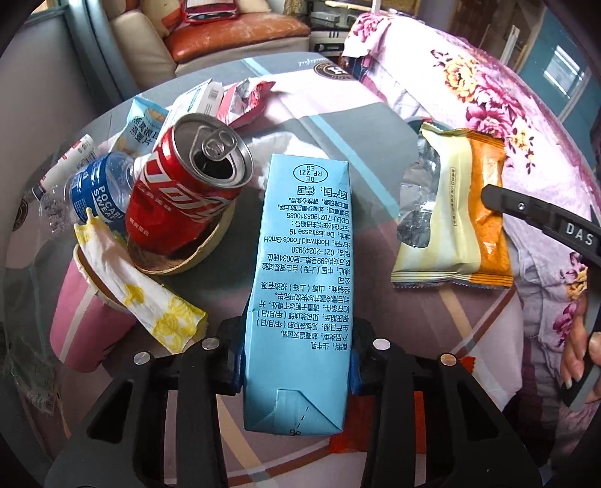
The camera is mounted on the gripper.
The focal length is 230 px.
width of the light blue milk carton near (299, 317) in scene	3.8 cm
depth to the light blue milk carton near (299, 317)	8.1 cm
farther of the snack bag near (451, 238) and the can near (199, 168)	the snack bag
